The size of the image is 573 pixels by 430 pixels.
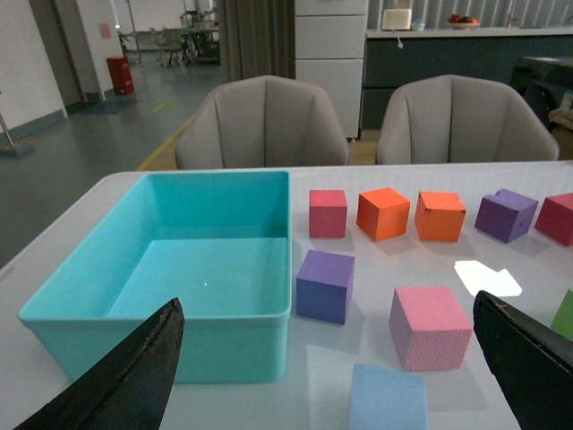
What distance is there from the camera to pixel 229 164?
1041mm

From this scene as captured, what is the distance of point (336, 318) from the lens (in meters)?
0.412

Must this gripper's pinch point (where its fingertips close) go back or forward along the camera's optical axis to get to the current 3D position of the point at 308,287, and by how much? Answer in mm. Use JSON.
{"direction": "forward", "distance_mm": 296}

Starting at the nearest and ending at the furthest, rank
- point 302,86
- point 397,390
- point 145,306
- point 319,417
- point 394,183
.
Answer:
point 397,390 < point 319,417 < point 145,306 < point 394,183 < point 302,86

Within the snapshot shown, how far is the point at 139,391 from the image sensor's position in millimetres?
75

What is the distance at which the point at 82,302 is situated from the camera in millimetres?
388

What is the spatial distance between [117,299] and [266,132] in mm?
692

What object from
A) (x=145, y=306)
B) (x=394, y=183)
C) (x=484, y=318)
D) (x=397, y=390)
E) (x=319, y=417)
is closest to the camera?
(x=484, y=318)

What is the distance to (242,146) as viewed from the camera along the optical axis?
1.032 m

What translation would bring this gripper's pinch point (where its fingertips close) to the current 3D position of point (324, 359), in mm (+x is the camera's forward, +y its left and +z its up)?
(278, -32, -127)

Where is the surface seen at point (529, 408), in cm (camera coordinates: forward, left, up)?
(8.1, -5.5, -4.3)

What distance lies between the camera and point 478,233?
0.585 metres

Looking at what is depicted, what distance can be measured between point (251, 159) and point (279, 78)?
24.5 centimetres

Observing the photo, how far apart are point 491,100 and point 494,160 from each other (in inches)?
6.61

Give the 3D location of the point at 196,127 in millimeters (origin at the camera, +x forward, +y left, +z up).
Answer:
(969, 244, 252)

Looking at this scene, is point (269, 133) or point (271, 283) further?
point (269, 133)

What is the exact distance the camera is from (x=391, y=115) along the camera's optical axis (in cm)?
98.8

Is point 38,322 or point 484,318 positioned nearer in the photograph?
point 484,318

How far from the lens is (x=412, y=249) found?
550 millimetres

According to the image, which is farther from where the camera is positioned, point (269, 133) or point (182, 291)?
point (269, 133)

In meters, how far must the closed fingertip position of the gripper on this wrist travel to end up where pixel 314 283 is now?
0.295

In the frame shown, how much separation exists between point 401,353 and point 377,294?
0.354ft

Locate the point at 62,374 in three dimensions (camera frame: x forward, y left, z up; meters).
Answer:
(0.371, 0.235, -0.162)

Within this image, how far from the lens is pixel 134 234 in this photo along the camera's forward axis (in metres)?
0.516

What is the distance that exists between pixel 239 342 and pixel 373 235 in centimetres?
32.3

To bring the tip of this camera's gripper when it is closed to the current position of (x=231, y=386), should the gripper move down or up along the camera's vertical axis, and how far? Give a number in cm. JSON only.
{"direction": "down", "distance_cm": 14.4}

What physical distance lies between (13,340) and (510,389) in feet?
1.653
